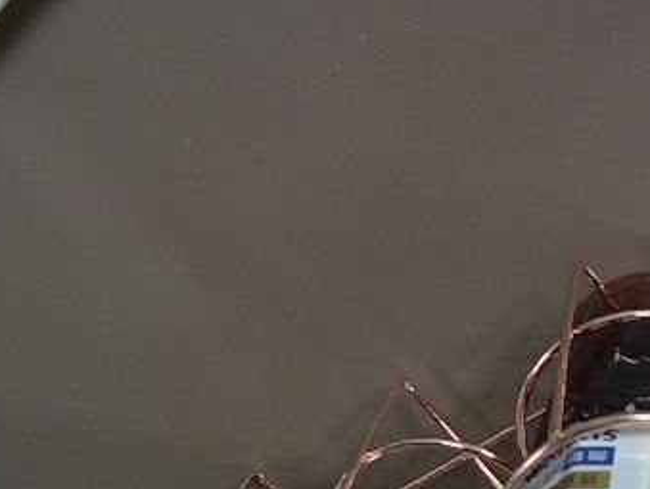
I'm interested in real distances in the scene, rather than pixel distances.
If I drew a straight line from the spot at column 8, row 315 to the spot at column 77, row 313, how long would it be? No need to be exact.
3 centimetres.
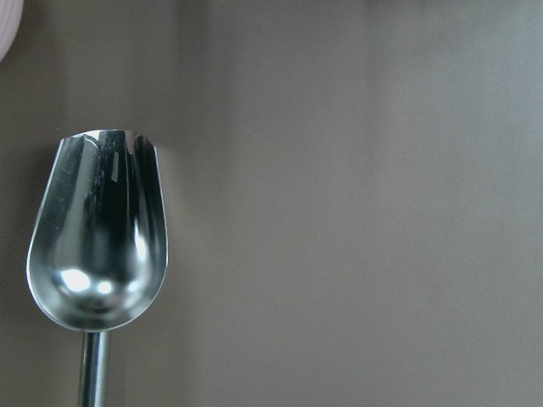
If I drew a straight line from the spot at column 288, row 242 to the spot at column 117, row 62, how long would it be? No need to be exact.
19 centimetres.
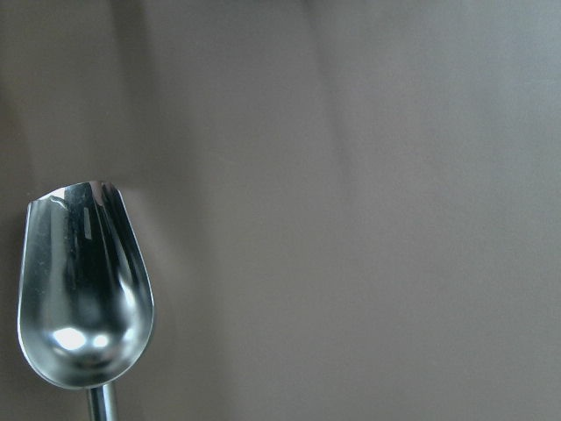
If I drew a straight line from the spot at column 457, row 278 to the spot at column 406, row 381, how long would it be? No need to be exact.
9 centimetres.
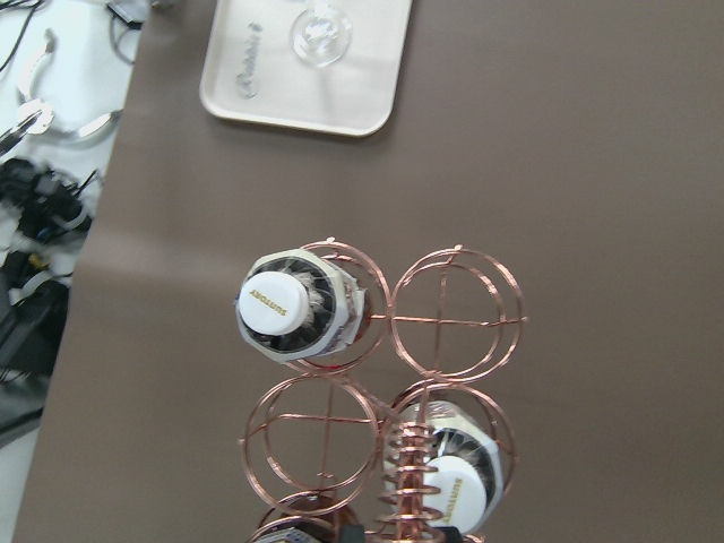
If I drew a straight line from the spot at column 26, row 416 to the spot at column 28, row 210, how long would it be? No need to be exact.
27 centimetres.
